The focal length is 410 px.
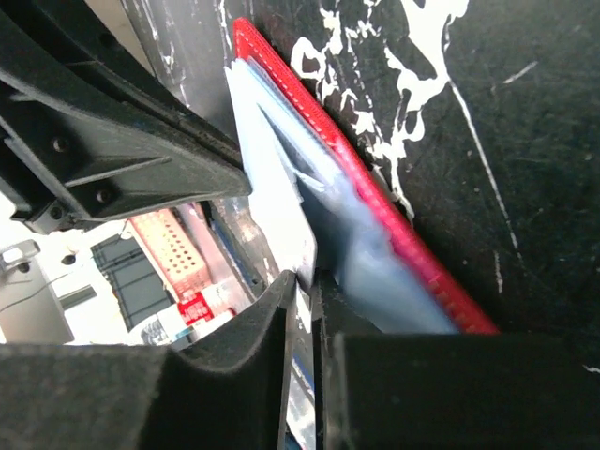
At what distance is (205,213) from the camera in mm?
441

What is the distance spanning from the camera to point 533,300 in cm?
7.1

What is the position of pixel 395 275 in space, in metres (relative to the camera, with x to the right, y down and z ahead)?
(0.022, 0.012, 0.093)

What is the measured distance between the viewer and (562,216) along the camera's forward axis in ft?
0.194

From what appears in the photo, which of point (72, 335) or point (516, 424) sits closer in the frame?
point (516, 424)

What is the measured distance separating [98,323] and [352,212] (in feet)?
9.570

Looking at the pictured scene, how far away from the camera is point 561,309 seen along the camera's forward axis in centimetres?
6.7

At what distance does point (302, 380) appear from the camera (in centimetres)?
34.4

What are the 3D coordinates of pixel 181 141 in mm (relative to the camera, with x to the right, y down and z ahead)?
(-48, -34, 169)

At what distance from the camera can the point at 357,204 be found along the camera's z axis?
10.2cm

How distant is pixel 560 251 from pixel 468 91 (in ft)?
0.098

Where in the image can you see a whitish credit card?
[274, 216]

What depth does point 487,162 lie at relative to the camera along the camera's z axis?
0.068 m

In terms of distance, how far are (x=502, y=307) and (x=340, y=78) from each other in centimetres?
6.4

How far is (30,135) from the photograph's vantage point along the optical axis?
16.7cm

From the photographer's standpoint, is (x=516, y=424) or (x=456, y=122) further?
(x=456, y=122)

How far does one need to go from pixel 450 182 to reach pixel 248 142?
8.5 centimetres

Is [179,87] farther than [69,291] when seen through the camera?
No
